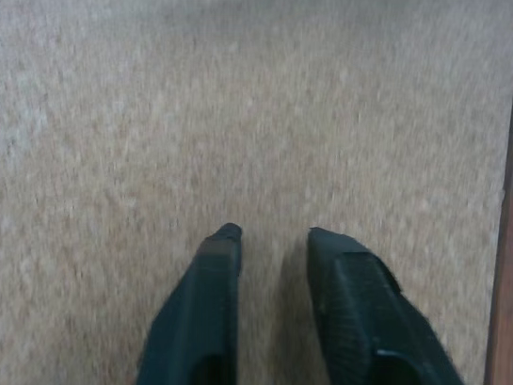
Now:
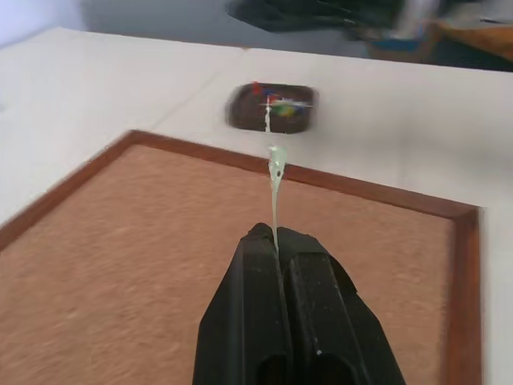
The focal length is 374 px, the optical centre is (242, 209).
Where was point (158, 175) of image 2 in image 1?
out of view
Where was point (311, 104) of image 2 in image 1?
out of view
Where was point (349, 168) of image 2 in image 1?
out of view
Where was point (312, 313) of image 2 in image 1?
on the gripper
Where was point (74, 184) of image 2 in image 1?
out of view
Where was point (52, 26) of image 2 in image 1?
out of view
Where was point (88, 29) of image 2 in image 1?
out of view
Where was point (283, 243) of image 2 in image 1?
on the gripper
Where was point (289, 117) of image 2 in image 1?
out of view
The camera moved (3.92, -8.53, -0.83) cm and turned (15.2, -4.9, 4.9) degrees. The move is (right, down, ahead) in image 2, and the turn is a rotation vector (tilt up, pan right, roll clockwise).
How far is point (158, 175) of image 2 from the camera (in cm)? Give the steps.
In image 1: out of view, so can't triangulate
Depth: about 31.5 cm
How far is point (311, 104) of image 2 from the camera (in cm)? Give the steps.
In image 1: out of view, so can't triangulate
Depth: about 40.3 cm
